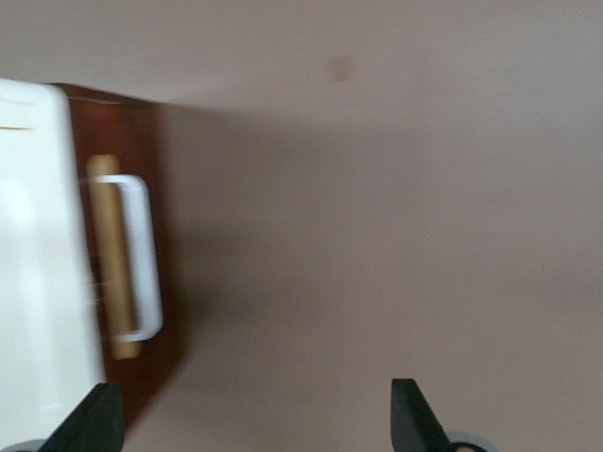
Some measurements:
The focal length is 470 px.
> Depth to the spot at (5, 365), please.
Maybe 32.4 centimetres.
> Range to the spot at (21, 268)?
34.0 centimetres, roughly.
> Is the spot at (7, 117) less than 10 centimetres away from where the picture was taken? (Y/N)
N
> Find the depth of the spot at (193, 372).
Depth: 64.9 centimetres.
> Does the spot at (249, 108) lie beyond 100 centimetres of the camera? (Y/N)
N
